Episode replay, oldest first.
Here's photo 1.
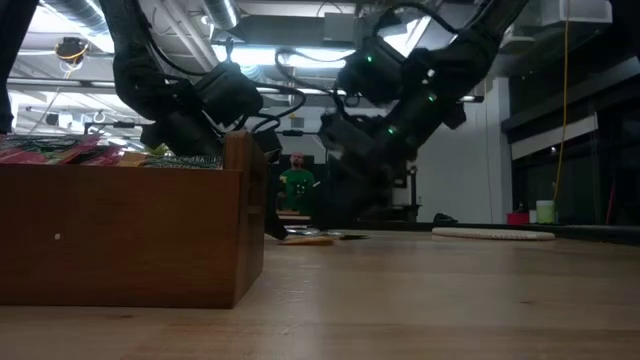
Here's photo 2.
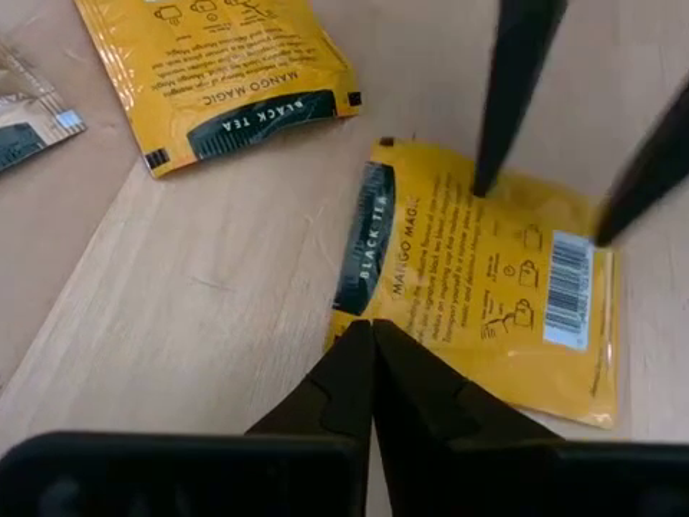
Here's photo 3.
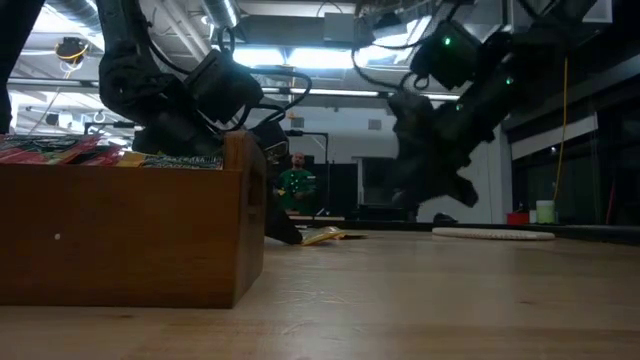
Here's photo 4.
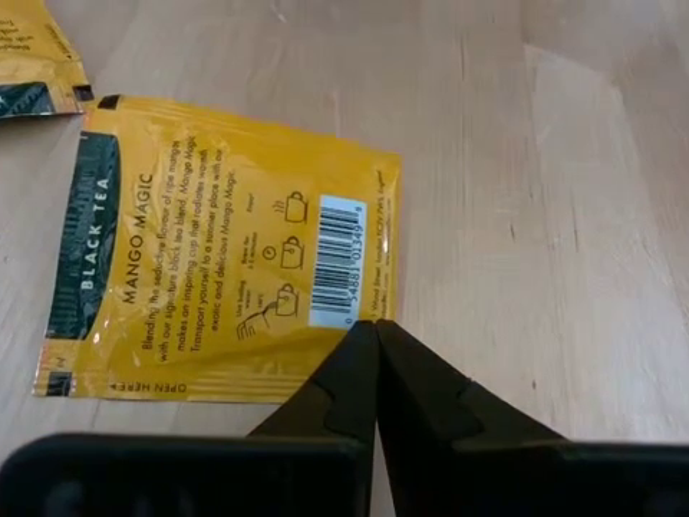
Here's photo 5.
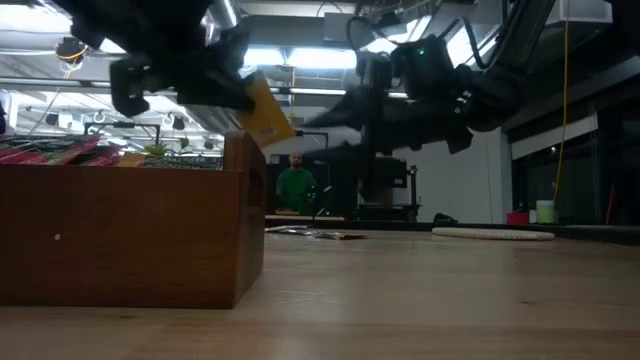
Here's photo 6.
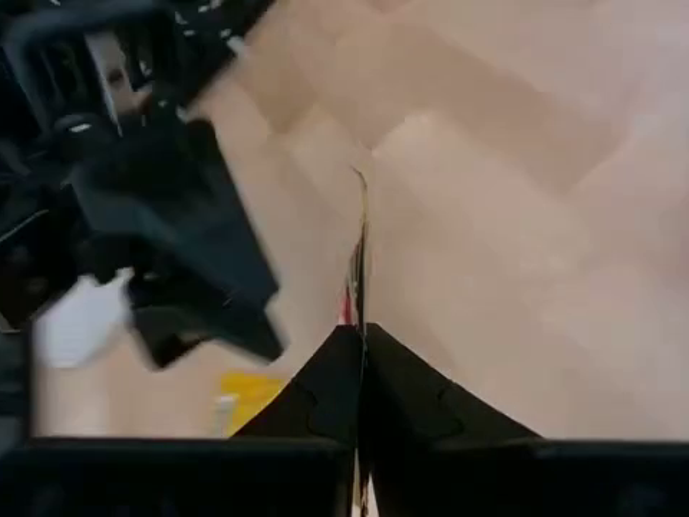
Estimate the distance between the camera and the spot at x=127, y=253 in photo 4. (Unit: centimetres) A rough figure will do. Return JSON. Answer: {"answer_cm": 8}
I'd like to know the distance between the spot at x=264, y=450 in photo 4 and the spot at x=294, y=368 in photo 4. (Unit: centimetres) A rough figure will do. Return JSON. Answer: {"answer_cm": 6}
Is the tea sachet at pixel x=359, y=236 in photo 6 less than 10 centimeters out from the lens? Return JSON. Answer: {"answer": false}
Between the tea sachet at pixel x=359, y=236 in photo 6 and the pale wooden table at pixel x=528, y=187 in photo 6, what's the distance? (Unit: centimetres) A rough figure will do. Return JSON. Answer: {"answer_cm": 11}
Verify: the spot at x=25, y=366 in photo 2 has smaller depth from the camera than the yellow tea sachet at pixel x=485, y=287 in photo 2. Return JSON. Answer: {"answer": true}
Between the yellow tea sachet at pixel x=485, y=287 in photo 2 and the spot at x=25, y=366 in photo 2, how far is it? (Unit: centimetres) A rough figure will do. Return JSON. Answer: {"answer_cm": 10}
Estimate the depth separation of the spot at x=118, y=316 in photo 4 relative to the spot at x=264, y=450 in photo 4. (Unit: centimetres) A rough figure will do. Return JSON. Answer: {"answer_cm": 5}
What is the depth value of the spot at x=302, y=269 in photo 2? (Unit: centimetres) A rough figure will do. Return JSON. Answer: {"answer_cm": 10}
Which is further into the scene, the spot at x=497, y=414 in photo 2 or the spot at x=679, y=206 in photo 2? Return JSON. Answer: {"answer": "spot at x=679, y=206 in photo 2"}
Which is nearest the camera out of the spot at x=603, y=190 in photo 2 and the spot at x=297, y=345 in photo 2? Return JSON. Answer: {"answer": "spot at x=297, y=345 in photo 2"}
